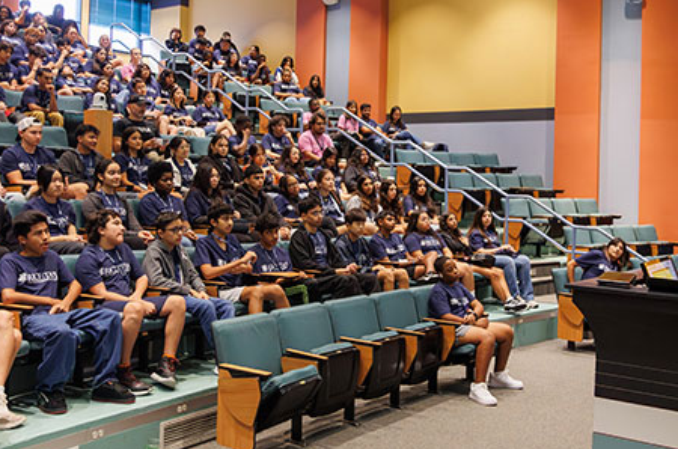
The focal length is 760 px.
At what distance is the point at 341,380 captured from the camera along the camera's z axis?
14.3 feet

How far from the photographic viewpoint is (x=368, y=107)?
1150 centimetres

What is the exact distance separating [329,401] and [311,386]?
257 mm

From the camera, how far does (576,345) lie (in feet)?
22.2

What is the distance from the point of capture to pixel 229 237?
5.88 meters

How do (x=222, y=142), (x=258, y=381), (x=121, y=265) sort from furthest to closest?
(x=222, y=142)
(x=121, y=265)
(x=258, y=381)

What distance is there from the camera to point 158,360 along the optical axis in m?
4.87

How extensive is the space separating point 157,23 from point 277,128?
8754mm

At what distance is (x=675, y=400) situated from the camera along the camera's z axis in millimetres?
3135

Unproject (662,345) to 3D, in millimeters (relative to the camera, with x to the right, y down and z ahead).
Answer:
(1375, 517, 3170)

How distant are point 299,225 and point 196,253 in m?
1.07

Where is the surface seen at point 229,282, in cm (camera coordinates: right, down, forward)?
(-74, 39, 537)

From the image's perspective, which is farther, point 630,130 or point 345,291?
point 630,130

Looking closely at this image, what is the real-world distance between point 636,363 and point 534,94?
8185 millimetres

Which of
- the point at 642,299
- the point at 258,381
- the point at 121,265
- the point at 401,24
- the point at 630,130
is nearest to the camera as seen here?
the point at 642,299

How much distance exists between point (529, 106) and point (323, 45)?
412cm

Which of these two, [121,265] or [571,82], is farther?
[571,82]

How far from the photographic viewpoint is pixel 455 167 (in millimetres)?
9399

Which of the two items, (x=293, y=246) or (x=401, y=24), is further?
(x=401, y=24)

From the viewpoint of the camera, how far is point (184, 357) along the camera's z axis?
16.6 feet

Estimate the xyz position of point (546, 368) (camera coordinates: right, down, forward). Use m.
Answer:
(1.65, 1.14, 6.02)

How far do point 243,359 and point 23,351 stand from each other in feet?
3.45

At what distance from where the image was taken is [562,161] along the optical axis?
408 inches
